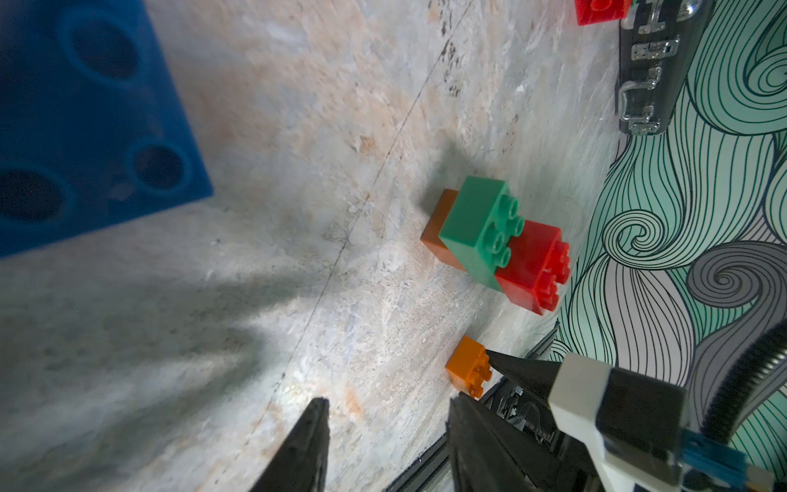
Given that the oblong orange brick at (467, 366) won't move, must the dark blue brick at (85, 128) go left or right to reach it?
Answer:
right
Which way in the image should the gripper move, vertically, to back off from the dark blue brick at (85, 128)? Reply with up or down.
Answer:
down
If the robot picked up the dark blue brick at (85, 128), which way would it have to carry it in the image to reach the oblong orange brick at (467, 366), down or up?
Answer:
down
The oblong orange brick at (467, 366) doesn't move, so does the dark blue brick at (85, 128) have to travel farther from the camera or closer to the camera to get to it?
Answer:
farther
